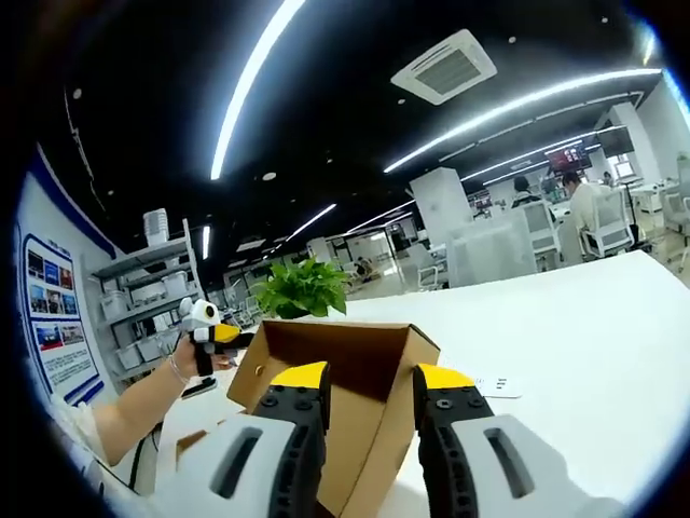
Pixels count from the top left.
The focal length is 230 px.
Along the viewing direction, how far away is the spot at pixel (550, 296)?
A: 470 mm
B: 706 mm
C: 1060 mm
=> A
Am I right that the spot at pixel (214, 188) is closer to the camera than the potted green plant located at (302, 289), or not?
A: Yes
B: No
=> B
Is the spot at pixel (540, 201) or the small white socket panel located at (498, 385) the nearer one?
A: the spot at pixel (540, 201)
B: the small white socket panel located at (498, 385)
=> B
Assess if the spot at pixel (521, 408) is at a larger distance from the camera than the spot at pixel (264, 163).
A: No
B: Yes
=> A
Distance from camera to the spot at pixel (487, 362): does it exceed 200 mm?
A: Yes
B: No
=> A
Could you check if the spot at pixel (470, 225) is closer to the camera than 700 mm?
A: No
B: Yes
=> A
